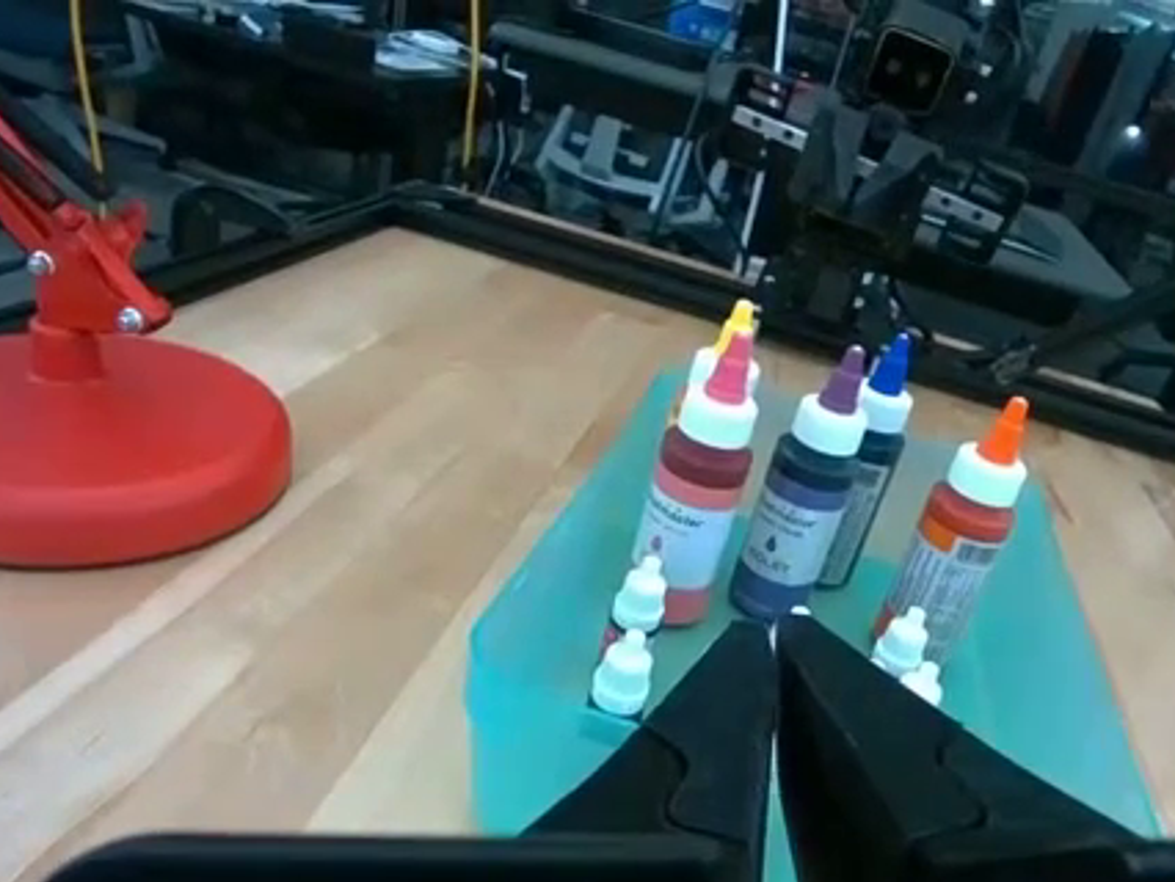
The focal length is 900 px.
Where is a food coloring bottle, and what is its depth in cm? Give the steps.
Position in the image: (812, 469)
Edges: (771, 470), (847, 495)
Size in the image = √((847 - 771)² + (495 - 470)²) = 80 px
True size ≈ 3.2 cm
Depth = focal length × true size / size in the image = 900 × 3.2 / 80 = 36.0 cm
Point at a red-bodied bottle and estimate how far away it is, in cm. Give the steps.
Position in the image: (696, 483)
Edges: (658, 466), (740, 490)
Size in the image = √((740 - 658)² + (490 - 466)²) = 85 px
True size ≈ 3.2 cm
Depth = focal length × true size / size in the image = 900 × 3.2 / 85 = 33.9 cm
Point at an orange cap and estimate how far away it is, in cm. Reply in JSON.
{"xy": [1002, 442], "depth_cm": 34.0}
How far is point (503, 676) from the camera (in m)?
0.225
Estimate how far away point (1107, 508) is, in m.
0.603
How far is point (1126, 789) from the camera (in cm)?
24.9
